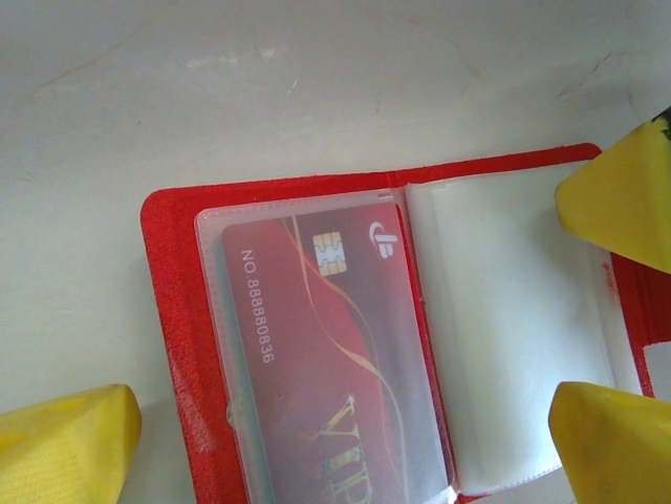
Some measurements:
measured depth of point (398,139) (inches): 5
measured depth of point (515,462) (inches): 5
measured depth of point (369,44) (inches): 5
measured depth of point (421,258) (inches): 5
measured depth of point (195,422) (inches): 4
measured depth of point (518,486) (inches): 5
